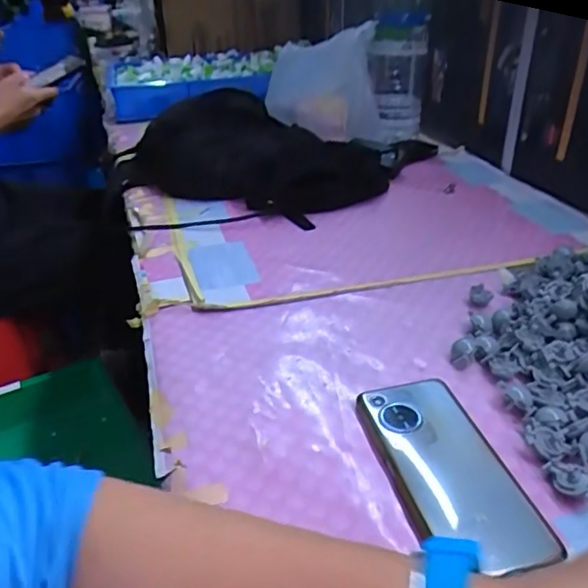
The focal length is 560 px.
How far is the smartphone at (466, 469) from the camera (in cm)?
39.6
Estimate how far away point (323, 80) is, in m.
0.925
